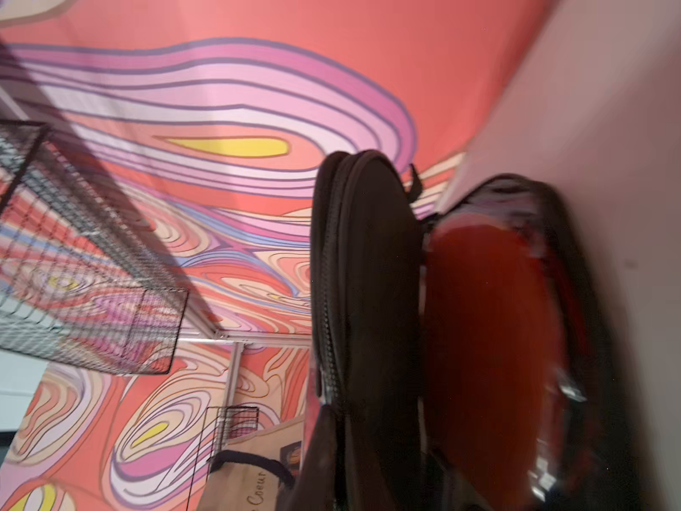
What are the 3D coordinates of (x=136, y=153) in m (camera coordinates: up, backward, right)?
(0.114, -0.339, -0.243)

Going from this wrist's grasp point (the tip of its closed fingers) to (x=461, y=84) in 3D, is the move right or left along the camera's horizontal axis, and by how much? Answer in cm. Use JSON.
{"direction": "right", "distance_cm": 10.6}

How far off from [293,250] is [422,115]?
31.1 centimetres

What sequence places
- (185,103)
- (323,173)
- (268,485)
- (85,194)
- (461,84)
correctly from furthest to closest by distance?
1. (268,485)
2. (85,194)
3. (185,103)
4. (461,84)
5. (323,173)

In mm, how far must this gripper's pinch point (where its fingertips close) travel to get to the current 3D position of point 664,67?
175

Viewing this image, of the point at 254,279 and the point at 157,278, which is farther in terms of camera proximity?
the point at 254,279

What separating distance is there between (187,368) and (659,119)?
1070mm

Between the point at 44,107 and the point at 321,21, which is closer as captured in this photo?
the point at 321,21

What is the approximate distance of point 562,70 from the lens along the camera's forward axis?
16.2 centimetres

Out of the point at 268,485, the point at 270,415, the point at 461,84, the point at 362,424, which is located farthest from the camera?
the point at 270,415

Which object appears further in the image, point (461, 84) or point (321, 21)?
point (461, 84)

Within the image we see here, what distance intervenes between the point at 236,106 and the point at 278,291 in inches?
17.88

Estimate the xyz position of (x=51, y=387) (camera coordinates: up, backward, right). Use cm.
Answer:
(-35.8, -82.6, -84.3)

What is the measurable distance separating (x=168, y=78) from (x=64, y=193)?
19.8 cm

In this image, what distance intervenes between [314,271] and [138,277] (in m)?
0.553

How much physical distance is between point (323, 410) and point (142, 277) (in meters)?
0.558

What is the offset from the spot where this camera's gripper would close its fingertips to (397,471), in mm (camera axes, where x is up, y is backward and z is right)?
(-37, -29, 25)

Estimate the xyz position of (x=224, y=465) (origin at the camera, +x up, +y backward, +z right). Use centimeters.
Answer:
(-28.0, -40.9, -16.7)

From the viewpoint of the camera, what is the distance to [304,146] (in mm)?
322

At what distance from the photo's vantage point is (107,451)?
776mm

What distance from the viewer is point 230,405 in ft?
2.798

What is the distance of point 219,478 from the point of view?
15.44 inches

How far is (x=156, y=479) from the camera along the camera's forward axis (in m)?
0.765

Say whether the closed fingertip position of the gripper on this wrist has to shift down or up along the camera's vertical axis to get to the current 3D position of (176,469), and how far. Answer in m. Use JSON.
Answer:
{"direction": "down", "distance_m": 0.496}

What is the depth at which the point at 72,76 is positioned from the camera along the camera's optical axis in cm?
26.4

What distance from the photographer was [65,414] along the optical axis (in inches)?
31.58

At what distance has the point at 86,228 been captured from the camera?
0.388 meters
